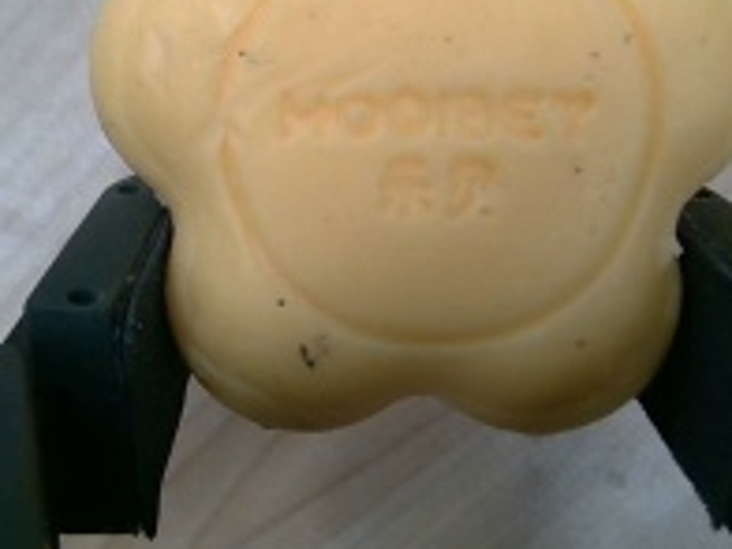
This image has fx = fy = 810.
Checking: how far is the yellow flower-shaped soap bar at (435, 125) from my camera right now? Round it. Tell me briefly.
The depth of the yellow flower-shaped soap bar at (435, 125) is 6 centimeters.
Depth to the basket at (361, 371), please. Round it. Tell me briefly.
No basket in view, so I can't say.
